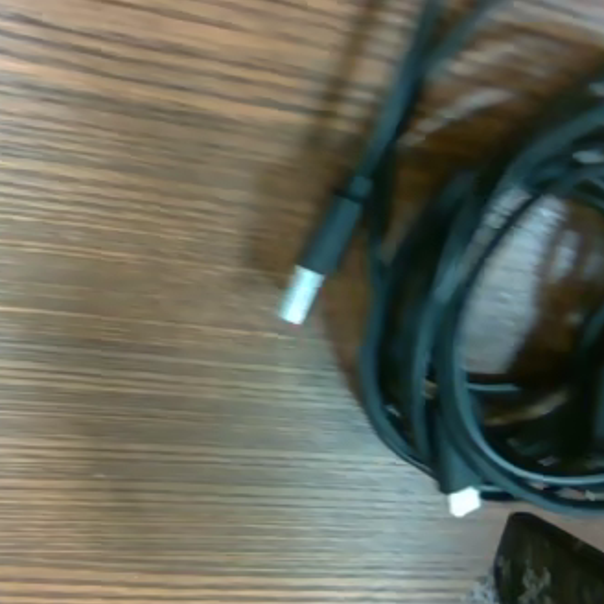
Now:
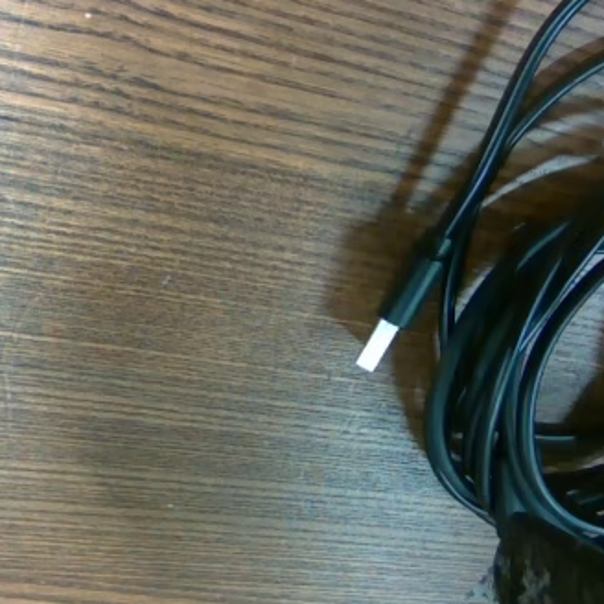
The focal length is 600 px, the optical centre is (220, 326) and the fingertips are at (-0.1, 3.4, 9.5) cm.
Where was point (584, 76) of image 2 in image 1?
[499, 1]
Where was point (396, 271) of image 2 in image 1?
[316, 217]
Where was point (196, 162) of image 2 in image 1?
[93, 107]
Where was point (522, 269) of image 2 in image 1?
[443, 211]
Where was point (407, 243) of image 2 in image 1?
[325, 187]
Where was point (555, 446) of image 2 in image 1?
[498, 397]
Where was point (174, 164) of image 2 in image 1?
[69, 109]
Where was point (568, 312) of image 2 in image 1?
[492, 255]
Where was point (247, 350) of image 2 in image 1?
[168, 308]
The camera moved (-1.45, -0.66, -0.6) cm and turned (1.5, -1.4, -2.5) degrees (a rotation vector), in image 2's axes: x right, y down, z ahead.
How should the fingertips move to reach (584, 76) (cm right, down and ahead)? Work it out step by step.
In image 1: (499, 1)
Lens distortion: small
Without the rotation = (499, 1) rotated by (-1.5, 1.4, 2.5) degrees = (527, 30)
Disparity in x = 527 − 584 = -57 px
Pixels from centre = 527 − 220 = 307 px
Depth = (focal length × move right − pixels from centre × move ahead) / disparity = (600 × (-1.45) − 307 × (-0.6)) / (-57) = (-870 − (-184.2)) / (-57) = -685.8 / (-57) = 12.0 cm
Right of the camera ≈ 7.4 cm
Down from the camera ≈ -5.1 cm
From the fingertips = (right, down, depth) − fingertips = (7.4, -5.1, 12.0) − (-0.1, 3.4, 9.5) = (7.5, -8.5, 2.5) cm
Is that point where the fingertips would close? no
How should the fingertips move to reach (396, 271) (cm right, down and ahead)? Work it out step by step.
In image 1: (316, 217)
Lens distortion: small
Without the rotation = (316, 217) rotated by (-1.5, 1.4, 2.5) degrees = (335, 237)
Disparity in x = 335 − 396 = -61 px
Pixels from centre = 335 − 220 = 115 px
Depth = (focal length × move right − pixels from centre × move ahead) / disparity = (600 × (-1.45) − 115 × (-0.6)) / (-61) = (-870 − (-69)) / (-61) = -801 / (-61) = 13.1 cm
Right of the camera = (x − centre x) × depth / focal length = (396 − 220) × 13.1 / 600 = 3.8 cm
Down from the camera = (y − centre y) × depth / focal length = (271 − 326) × 13.1 / 600 = -1.2 cm
From the fingertips = (right, down, depth) − fingertips = (3.8, -1.2, 13.1) − (-0.1, 3.4, 9.5) = (3.9, -4.6, 3.6) cm
Is that point where the fingertips would close? no
